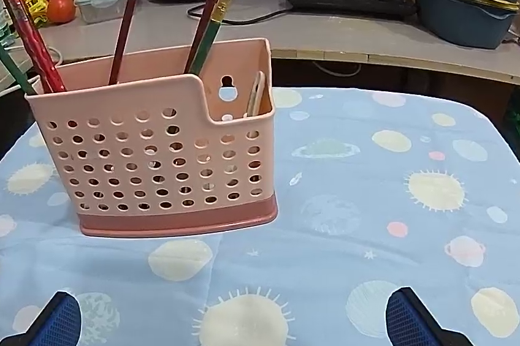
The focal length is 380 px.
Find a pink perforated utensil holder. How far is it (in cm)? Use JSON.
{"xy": [155, 153], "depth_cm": 27.8}
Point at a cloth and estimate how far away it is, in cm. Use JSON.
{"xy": [393, 189], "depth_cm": 35.2}
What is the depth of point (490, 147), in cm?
40.2
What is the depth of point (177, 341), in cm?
25.3
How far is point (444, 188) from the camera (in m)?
0.348
